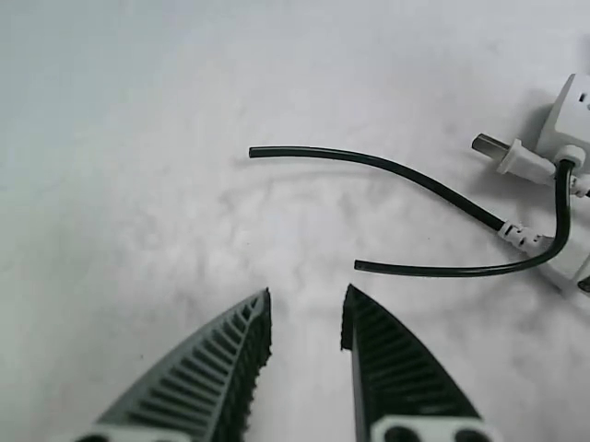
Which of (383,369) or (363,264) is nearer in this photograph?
(383,369)

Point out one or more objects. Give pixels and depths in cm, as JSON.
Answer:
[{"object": "white socket", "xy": [573, 106], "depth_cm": 17.7}, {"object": "plug", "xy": [505, 157], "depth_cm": 17.0}, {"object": "bare desk", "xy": [129, 129], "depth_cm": 19.0}]

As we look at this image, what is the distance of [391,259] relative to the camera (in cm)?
16.1

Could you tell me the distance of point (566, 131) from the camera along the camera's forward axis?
174mm

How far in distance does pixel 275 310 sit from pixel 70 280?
0.08m

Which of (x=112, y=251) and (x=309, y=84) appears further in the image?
(x=309, y=84)

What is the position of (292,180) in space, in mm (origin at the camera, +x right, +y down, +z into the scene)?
(2, -15, 176)

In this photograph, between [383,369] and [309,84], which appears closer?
[383,369]

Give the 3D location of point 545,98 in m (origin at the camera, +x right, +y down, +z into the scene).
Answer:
(0.115, -0.052, 0.187)

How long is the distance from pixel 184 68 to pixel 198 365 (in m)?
0.15

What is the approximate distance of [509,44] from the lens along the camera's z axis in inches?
7.85

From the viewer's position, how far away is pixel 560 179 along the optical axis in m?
0.16

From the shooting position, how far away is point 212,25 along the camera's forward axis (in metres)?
0.21

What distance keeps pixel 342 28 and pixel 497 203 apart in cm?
11.2

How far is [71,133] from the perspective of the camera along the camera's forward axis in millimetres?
190

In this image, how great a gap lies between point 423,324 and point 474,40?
5.48 inches

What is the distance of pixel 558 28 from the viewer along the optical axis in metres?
0.20

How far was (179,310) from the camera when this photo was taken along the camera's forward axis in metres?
0.15
